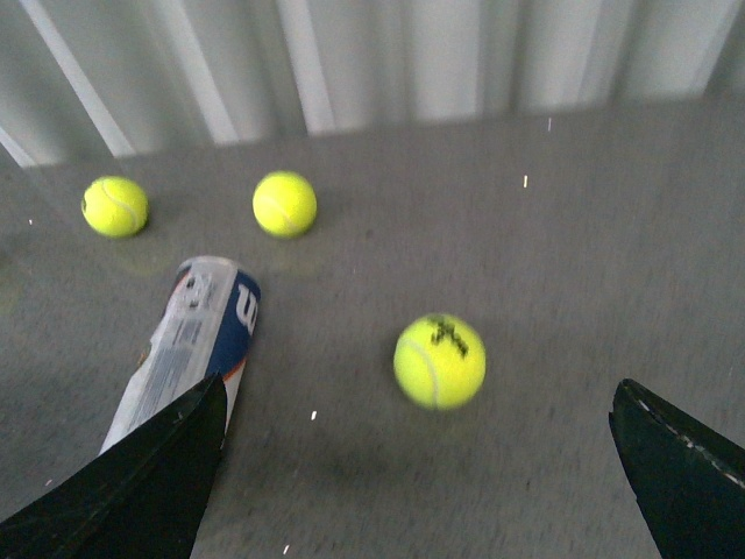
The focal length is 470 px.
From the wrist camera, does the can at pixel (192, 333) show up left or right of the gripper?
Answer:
left
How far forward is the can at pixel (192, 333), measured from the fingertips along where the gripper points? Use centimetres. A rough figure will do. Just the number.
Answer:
20
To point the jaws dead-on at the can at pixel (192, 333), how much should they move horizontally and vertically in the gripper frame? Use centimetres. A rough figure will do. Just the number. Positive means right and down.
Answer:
-14, 13
